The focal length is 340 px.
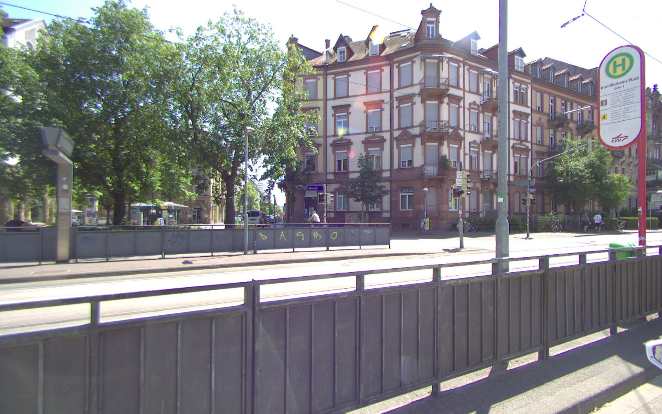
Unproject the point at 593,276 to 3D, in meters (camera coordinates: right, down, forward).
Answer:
(2.91, 0.72, 3.79)

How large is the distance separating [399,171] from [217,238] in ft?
74.7

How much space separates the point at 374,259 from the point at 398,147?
2228 centimetres

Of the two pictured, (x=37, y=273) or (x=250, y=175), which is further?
(x=250, y=175)

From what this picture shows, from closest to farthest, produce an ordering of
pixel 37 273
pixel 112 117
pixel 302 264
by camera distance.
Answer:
1. pixel 37 273
2. pixel 302 264
3. pixel 112 117

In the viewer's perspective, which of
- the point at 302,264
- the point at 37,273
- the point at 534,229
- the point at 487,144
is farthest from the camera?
the point at 487,144

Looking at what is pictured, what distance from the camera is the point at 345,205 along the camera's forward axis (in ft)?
110

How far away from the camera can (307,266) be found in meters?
9.38

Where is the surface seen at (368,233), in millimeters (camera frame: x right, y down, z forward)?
(1455, 954, 13965)

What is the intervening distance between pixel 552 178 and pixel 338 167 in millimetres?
25221

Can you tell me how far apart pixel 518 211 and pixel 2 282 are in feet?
128

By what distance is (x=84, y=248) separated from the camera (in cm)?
938

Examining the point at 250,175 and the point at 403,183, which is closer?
the point at 250,175

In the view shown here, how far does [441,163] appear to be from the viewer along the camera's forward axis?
96.4 ft

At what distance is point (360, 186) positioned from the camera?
28.7 metres

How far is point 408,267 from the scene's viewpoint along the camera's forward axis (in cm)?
906

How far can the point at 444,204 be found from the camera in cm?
3052

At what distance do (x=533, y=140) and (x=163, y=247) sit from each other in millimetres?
39533

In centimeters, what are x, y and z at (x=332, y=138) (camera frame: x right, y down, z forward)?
(-10, -686, 3405)

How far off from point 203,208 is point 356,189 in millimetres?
42360

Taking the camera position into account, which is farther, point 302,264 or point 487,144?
point 487,144

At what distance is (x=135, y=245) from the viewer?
9.98 meters

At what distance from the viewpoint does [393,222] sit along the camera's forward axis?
31456 mm
